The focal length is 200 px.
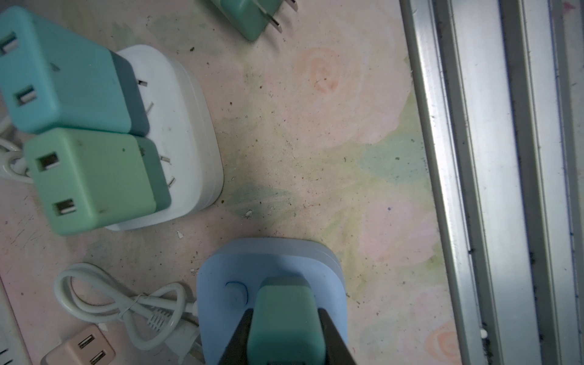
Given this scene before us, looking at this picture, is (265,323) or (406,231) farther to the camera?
(406,231)

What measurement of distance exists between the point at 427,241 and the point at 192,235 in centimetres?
16.6

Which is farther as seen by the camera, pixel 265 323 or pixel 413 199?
pixel 413 199

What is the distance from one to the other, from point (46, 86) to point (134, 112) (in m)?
0.035

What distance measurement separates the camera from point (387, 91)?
121 mm

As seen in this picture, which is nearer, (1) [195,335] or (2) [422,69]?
(2) [422,69]

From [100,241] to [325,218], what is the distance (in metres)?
0.195

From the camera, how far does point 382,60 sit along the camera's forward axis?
4.68 inches

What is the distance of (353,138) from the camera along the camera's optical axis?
12.8 cm

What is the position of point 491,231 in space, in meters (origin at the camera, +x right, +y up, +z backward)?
(0.124, -0.020, -0.122)

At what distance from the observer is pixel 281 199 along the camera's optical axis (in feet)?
0.468

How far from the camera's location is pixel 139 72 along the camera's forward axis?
11.5 centimetres

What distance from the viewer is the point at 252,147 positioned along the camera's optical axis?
0.141 meters

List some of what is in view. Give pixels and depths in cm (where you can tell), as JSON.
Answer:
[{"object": "blue block", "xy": [217, 284], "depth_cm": 11.5}, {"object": "green plug", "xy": [284, 297]}]

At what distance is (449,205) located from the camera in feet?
0.409

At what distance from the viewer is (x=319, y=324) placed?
7.3 cm

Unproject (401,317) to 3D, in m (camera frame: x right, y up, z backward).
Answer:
(0.080, -0.079, -0.140)

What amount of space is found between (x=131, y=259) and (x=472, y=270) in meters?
0.255
